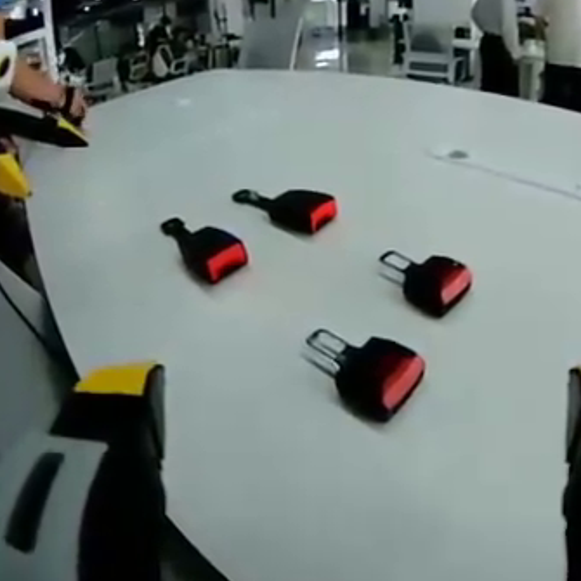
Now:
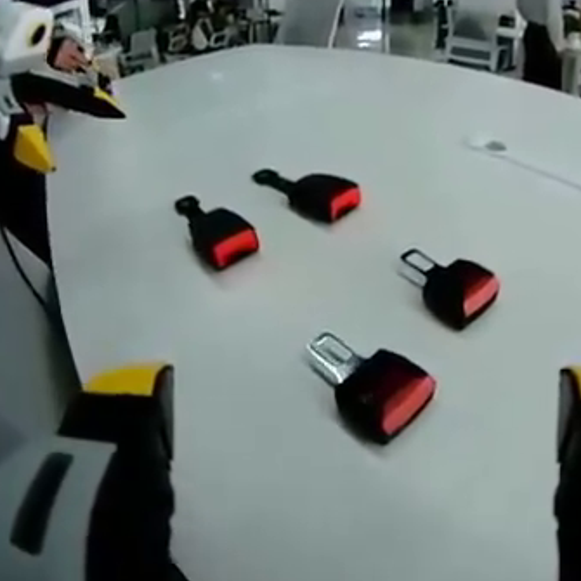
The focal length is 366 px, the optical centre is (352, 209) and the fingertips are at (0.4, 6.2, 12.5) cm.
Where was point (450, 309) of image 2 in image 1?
[428, 300]
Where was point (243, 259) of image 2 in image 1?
[234, 272]
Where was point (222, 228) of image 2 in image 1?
[212, 244]
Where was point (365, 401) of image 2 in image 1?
[363, 383]
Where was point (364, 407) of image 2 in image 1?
[363, 387]
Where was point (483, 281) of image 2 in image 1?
[456, 273]
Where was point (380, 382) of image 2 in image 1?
[377, 364]
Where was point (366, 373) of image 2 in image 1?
[362, 360]
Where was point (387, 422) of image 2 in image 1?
[387, 398]
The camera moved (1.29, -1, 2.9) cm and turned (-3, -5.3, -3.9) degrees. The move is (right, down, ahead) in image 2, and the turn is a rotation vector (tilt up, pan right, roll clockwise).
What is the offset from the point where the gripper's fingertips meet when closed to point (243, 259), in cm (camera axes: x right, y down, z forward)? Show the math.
Match in image 1: (234, 272)
Lens distortion: too large to triangulate
Depth by eye ~ 33.2 cm
Right of the camera ~ -10.2 cm
Down from the camera ~ 4.6 cm
From the fingertips = (right, down, depth) - fingertips = (-10.2, 4.6, 33.2) - (0.4, 6.2, 12.5) = (-10.6, -1.6, 20.7) cm
Between the fingers? no
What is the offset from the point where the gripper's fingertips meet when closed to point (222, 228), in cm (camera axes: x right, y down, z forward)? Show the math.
Match in image 1: (212, 244)
Lens distortion: too large to triangulate
Depth by eye ~ 32.2 cm
Right of the camera ~ -11.9 cm
Down from the camera ~ 1.7 cm
From the fingertips = (right, down, depth) - fingertips = (-11.9, 1.7, 32.2) - (0.4, 6.2, 12.5) = (-12.3, -4.5, 19.7) cm
Between the fingers? no
